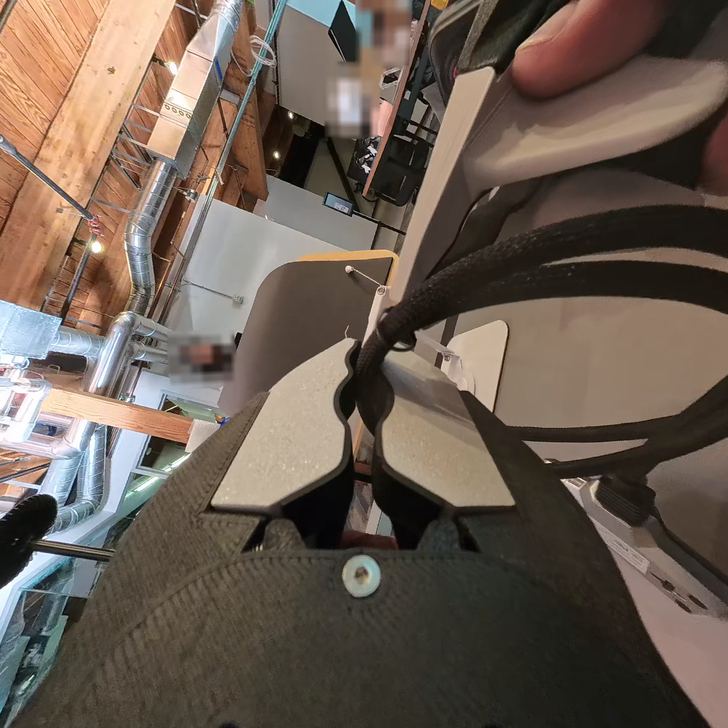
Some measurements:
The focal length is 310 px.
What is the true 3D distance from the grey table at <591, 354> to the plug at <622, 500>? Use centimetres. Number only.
16.9

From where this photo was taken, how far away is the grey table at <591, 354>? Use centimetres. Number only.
28.2

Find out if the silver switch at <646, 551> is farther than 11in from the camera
No.

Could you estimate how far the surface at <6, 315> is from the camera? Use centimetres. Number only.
176.3

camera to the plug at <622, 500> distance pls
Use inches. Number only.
6.1

